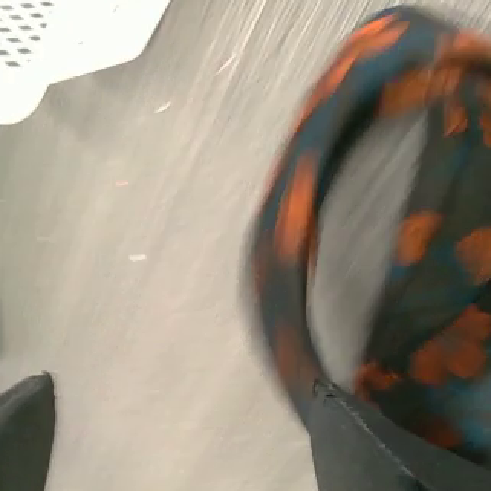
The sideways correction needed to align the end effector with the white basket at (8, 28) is 100 mm left.
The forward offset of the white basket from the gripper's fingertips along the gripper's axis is 256 mm.
